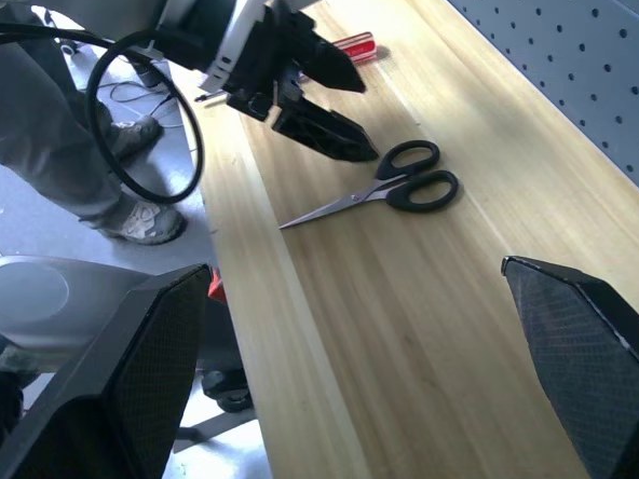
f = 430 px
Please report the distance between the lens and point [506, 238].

28.4 centimeters

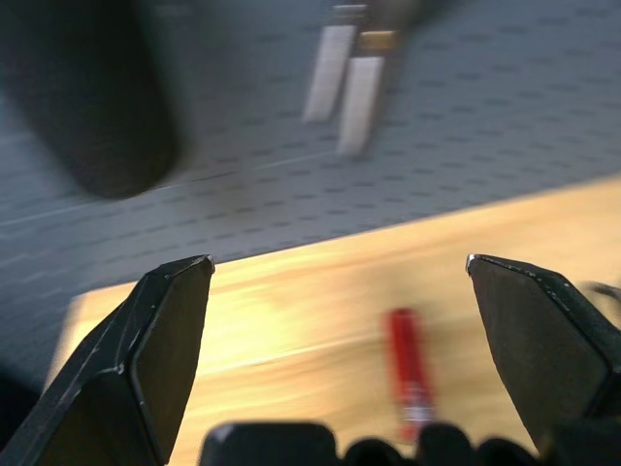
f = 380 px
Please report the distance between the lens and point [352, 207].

31.7 centimeters

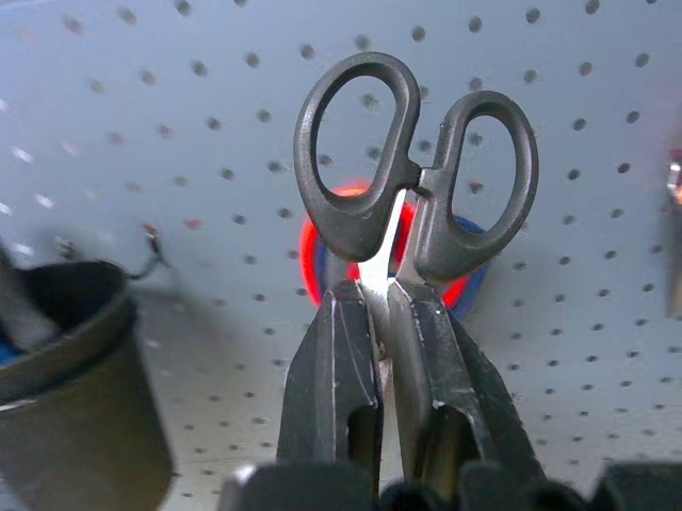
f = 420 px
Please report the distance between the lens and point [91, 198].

21.6 centimeters

